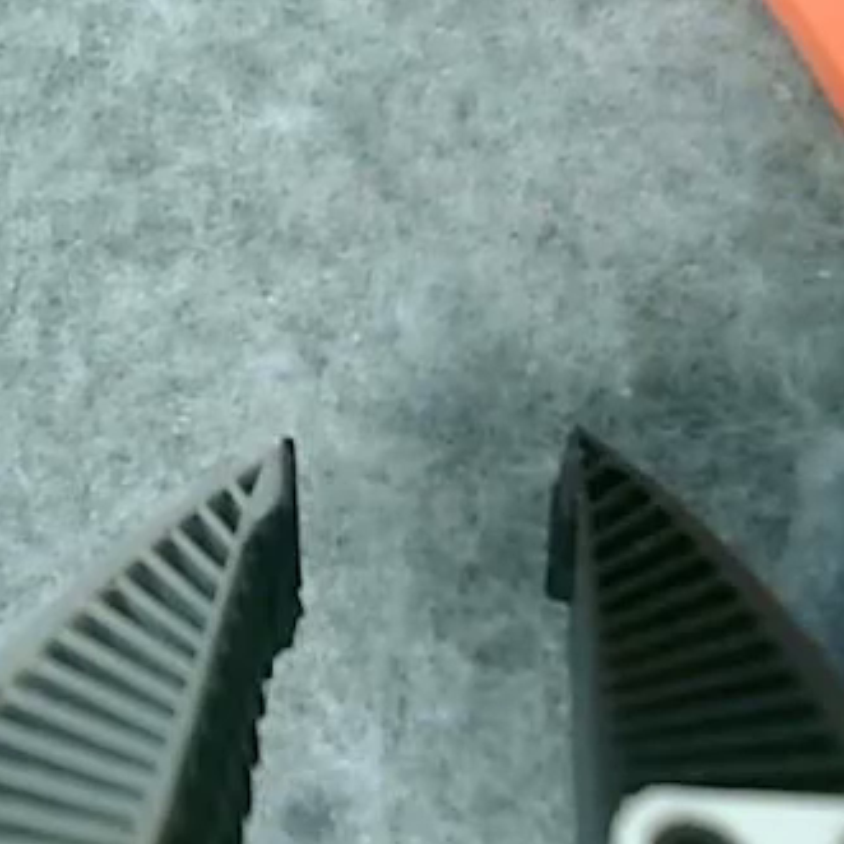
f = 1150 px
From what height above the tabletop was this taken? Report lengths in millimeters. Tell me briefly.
The camera is at 148 mm.
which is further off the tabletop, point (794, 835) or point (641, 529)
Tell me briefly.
It's point (794, 835).
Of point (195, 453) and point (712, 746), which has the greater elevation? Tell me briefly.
It's point (712, 746).
